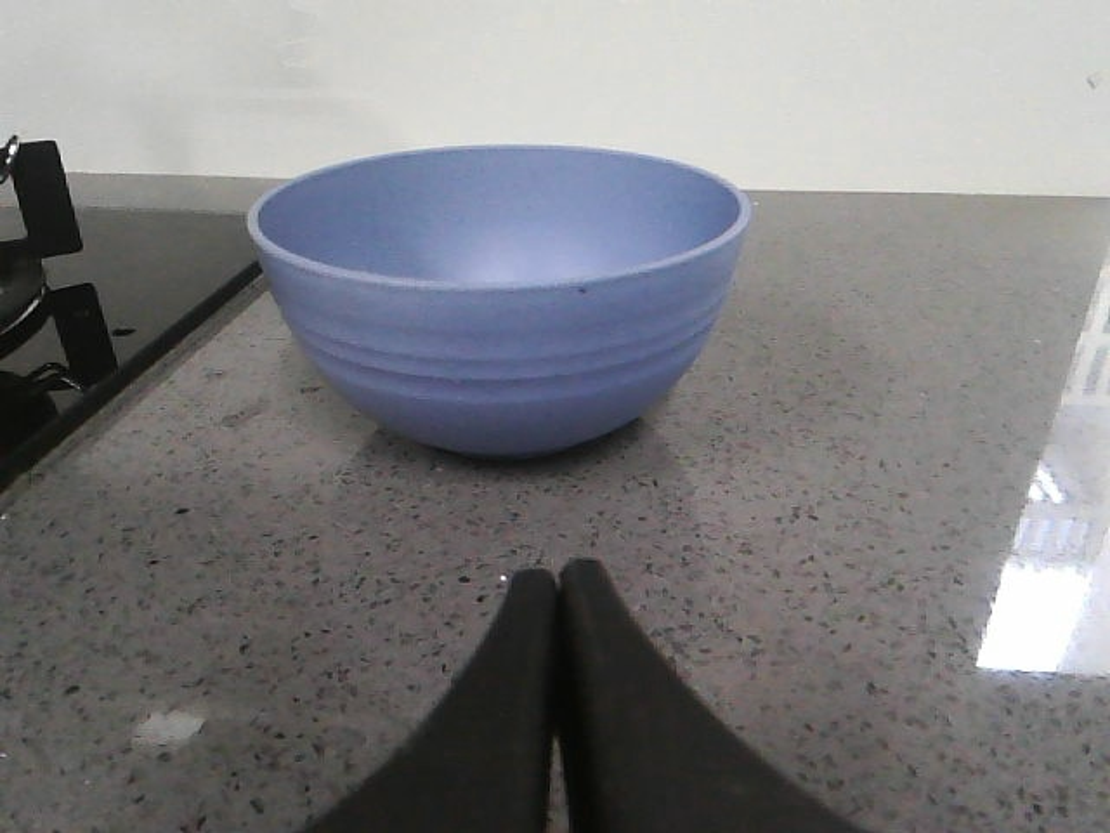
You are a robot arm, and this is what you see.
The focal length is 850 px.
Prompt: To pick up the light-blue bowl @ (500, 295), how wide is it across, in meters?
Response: 0.121 m

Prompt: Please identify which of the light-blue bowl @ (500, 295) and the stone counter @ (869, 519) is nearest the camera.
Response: the light-blue bowl

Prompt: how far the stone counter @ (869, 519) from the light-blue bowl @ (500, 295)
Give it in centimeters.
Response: 12.4 cm

